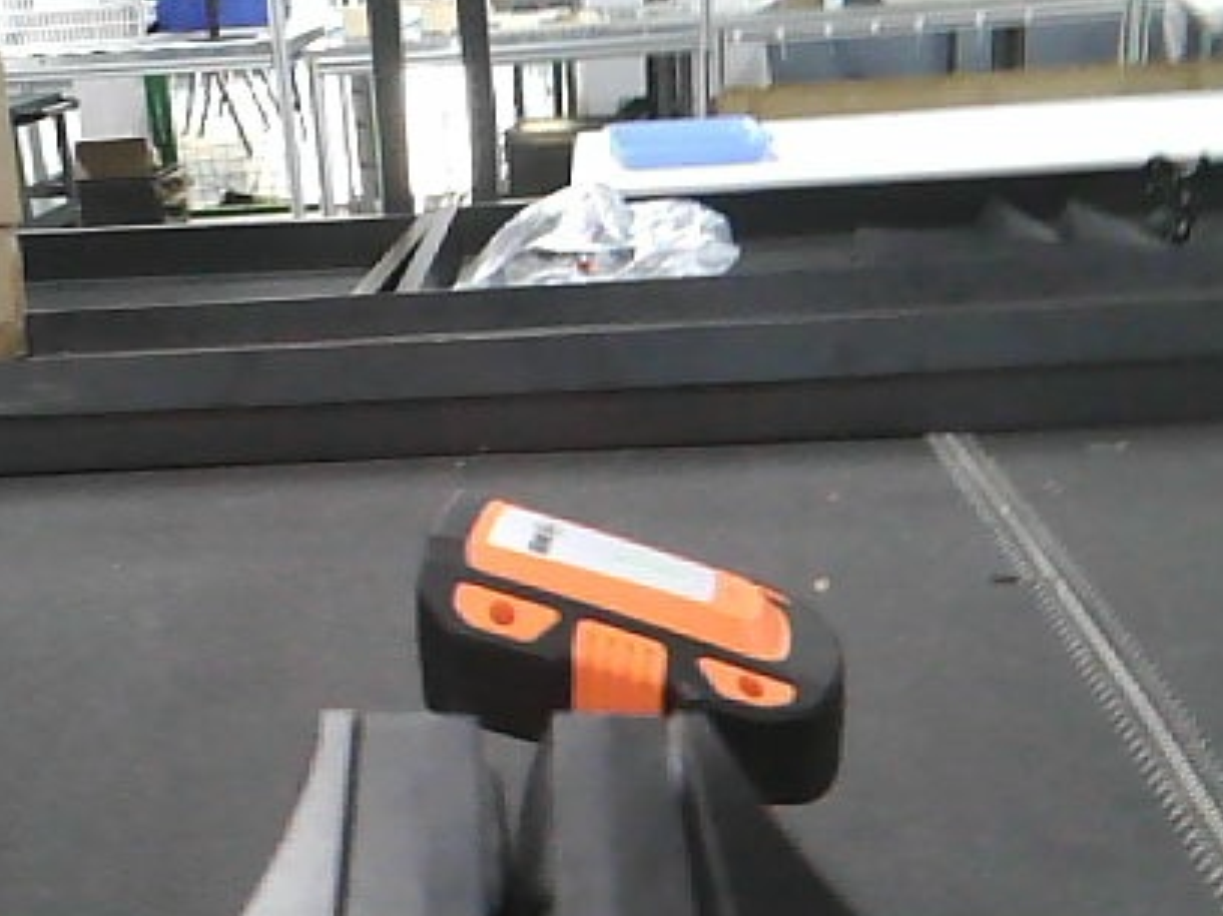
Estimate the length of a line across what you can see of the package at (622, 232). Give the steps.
True size ≈ 27.7 cm
Edges: (495, 239), (729, 228)
Size in pixels = sqrt((729 - 495)^2 + (239 - 228)^2) = 234 px
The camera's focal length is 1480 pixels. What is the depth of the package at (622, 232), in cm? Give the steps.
Depth = focal length * true size / size in pixels = 1480 * 27.7 / 234 = 175.2 cm
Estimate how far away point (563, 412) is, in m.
0.95
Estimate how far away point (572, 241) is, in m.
1.68
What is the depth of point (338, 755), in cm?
11.0
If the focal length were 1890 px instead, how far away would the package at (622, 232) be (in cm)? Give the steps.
Depth = focal length * true size / size in pixels = 1890 * 27.7 / 234 = 223.7 cm
